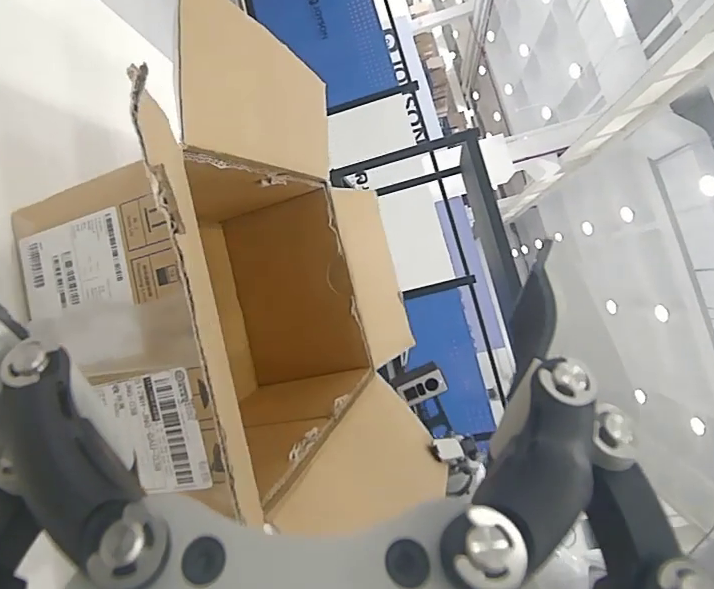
Operator: Tell me which of the surface at <87, 515> and the surface at <404, 218> sits nearer to the lens.
Robot: the surface at <87, 515>
Operator: The surface at <412, 235> is how far from the camera? No need to be exact.
Robot: 3.3 meters
Operator: Which lies at the greater depth: the surface at <11, 546> or the surface at <431, 202>?
Robot: the surface at <431, 202>
Operator: Tell me: the surface at <457, 6> or the surface at <474, 178>, which is nearer the camera?
Robot: the surface at <474, 178>
